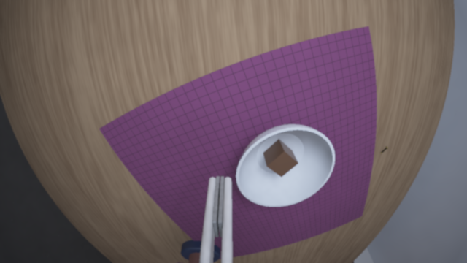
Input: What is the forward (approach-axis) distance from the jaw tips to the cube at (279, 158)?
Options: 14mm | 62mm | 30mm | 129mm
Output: 62mm
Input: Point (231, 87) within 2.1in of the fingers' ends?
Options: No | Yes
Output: No
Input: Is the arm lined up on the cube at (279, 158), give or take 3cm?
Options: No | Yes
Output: No
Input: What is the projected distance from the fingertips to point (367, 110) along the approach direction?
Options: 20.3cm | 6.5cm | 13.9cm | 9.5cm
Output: 9.5cm
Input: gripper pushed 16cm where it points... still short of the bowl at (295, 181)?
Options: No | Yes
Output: No
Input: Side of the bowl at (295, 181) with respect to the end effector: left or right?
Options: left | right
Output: right
